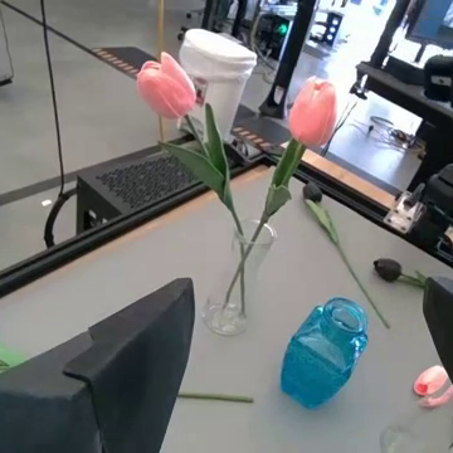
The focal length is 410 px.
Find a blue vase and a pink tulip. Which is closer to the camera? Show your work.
Blue vase: at (330, 340), depth ≈ 39.2 cm
Pink tulip: at (167, 92), depth ≈ 28.1 cm
Comparison: 28.1 < 39.2
Answer: pink tulip
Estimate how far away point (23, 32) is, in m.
3.204
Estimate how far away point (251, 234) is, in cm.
44.6
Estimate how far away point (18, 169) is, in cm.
191.5
